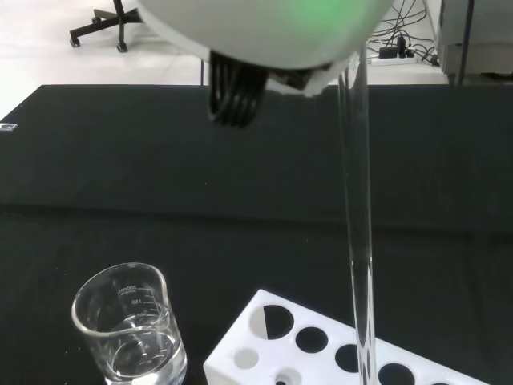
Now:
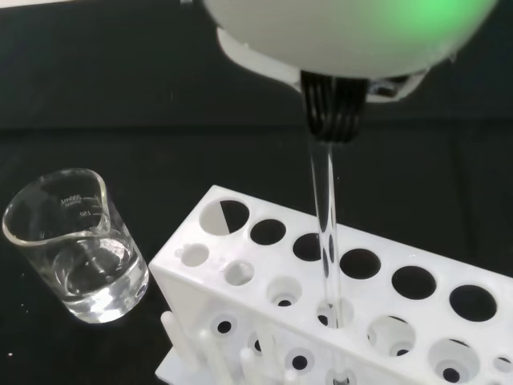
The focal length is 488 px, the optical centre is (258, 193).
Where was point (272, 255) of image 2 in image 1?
[317, 364]
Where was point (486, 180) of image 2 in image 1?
[498, 292]
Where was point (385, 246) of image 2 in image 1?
[419, 363]
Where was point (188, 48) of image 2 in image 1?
[223, 139]
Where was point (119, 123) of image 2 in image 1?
[158, 207]
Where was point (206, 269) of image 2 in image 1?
[257, 372]
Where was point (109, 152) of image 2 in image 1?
[149, 235]
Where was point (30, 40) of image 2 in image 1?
[76, 118]
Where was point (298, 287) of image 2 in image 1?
out of view
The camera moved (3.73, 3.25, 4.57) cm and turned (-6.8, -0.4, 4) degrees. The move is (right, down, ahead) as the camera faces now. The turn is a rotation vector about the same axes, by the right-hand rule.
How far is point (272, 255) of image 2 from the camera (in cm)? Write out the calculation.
Match in image 1: (317, 364)
Lens distortion: small
Without the rotation = (317, 364) rotated by (6.8, 0.4, -4) degrees = (328, 297)
Shift in x = 328 - 272 = 56 px
Pixels from centre = 328 - 258 = 70 px
Depth = (focal length · move right - pixels from centre · move ahead) / shift = (488 · 3.73 - 70 · 4.57) / 56 = (1820.24 - 319.9) / 56 = 1500.34 / 56 = 26.8 cm
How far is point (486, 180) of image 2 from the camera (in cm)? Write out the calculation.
Match in image 1: (498, 292)
Lens distortion: small
Without the rotation = (498, 292) rotated by (6.8, 0.4, -4) degrees = (503, 216)
Shift in y = 216 - 180 = 36 px
Pixels from centre = 216 - 193 = 23 px
Depth = (focal length · move down - pixels from centre · move ahead) / shift = (488 · 3.25 - 23 · 4.57) / 36 = (1586 - 105.11) / 36 = 1480.89 / 36 = 41.1 cm
